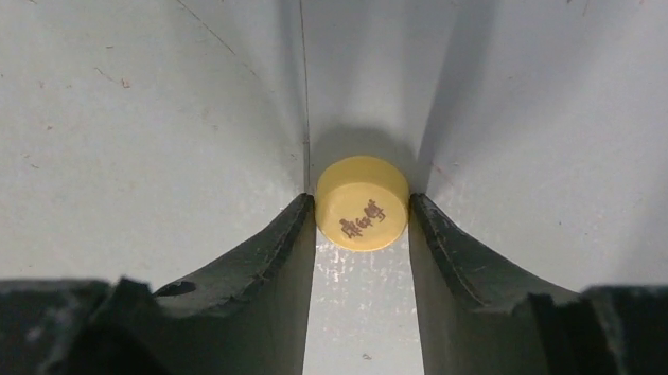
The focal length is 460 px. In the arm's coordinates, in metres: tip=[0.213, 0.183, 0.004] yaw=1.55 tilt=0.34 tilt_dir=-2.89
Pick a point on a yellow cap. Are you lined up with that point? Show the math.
Yellow cap: pixel (364, 188)
Where the gripper would land: (360, 203)
Error right in the image ≈ 0.002 m
Error up in the image ≈ 0.014 m
Image right, in the arm's axes = (cos(yaw), sin(yaw)) = (cos(1.55), sin(1.55)) = (0.021, 1.000)
Image up, in the arm's axes = (-sin(yaw), cos(yaw)) = (-1.000, 0.021)
Move = error right * image right + error up * image up = 0.002 * (0.021, 1.000) + 0.014 * (-1.000, 0.021) = (-0.014, 0.002) m
New position = tip + move = (0.213, 0.183) + (-0.014, 0.002) = (0.199, 0.185) m
Distance to move = sqrt((-0.014)^2 + 0.002^2) = 0.014 m
Lined up (within 0.02 m)? 0.014 < 0.02, so yes
